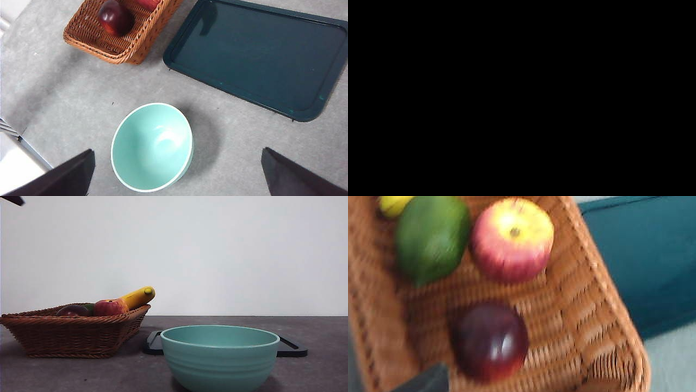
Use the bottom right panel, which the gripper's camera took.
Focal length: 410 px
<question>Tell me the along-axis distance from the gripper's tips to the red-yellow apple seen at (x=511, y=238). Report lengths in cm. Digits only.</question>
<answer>21.3</answer>
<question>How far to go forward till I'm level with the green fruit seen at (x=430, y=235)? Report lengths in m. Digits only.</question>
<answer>0.211</answer>
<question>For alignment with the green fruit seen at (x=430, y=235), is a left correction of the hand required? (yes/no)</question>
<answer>Yes.</answer>
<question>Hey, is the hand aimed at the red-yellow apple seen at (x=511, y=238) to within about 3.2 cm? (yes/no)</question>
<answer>No.</answer>
